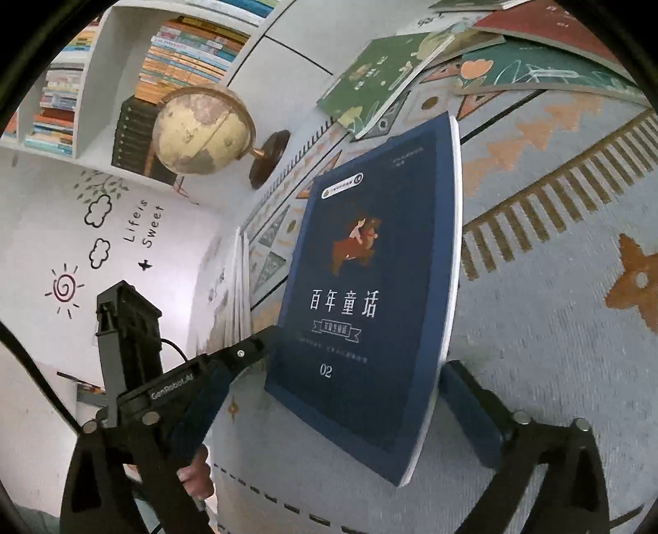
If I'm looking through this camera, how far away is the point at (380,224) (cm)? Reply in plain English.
Seen from the camera, the point at (380,224) lies at a depth of 16.3 cm.
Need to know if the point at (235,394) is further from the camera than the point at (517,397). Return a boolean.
True
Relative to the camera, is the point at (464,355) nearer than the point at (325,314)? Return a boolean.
True
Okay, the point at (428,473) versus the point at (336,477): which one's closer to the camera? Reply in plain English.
From the camera's viewpoint, the closer of the point at (428,473) and the point at (336,477) is the point at (428,473).
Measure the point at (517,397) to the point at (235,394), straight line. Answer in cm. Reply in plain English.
Measured in 3D, the distance from the point at (517,397) to the point at (235,394) is 31.9 cm.
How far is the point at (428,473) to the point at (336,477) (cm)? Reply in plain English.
distance from the point at (428,473) to the point at (336,477) is roughly 7.2 cm
